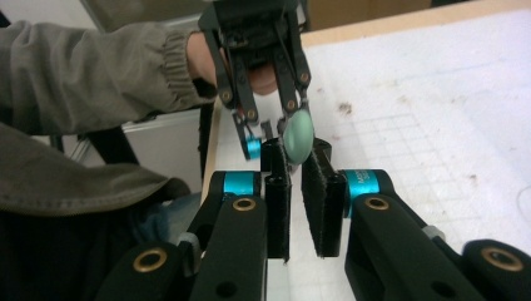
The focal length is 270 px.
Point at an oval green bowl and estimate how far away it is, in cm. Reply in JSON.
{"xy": [298, 139], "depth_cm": 9.4}
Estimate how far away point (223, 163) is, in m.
0.326
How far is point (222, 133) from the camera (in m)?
0.364
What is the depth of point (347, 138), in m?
0.317
